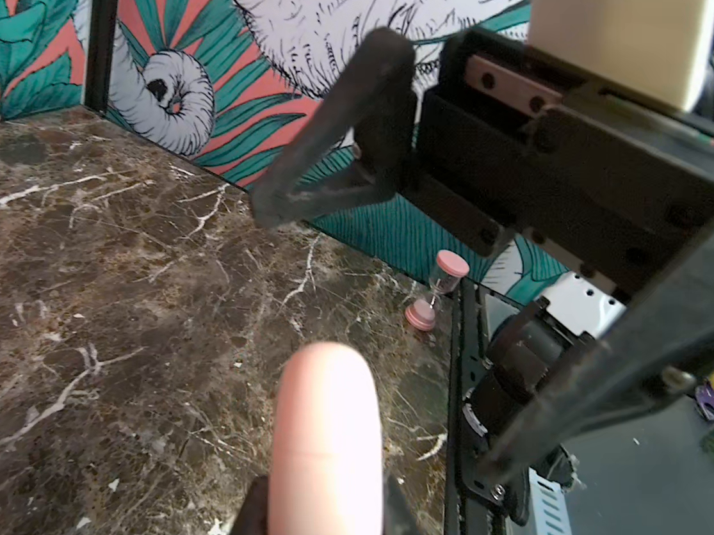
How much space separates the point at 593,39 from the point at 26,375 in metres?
0.420

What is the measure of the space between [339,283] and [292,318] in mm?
115

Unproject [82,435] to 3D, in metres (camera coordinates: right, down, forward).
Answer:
(-0.211, 0.120, 0.318)

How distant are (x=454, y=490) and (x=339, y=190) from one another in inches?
14.18

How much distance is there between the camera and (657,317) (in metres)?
0.097

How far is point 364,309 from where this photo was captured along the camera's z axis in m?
0.590

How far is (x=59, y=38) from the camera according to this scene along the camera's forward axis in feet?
2.136

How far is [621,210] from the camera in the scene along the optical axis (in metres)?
0.127

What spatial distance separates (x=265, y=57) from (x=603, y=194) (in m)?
0.674

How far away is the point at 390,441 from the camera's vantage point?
44.1 centimetres

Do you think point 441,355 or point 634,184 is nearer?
point 634,184

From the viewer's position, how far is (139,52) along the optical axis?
0.726 meters

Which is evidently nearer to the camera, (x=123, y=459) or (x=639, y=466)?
(x=123, y=459)

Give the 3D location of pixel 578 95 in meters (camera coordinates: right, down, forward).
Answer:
(0.064, -0.047, 0.130)

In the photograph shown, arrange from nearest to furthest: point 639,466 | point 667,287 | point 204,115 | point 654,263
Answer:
point 667,287 → point 654,263 → point 639,466 → point 204,115

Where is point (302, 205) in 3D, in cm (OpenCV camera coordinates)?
(-2.1, -2.2, 15.5)

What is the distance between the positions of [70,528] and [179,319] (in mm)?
200

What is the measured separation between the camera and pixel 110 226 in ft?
1.662

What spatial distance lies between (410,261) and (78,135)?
0.574 meters

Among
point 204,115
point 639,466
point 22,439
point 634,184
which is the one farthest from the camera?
point 204,115

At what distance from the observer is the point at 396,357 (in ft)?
1.782

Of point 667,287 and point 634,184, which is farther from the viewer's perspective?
point 634,184

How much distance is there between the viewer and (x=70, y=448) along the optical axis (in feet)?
1.010
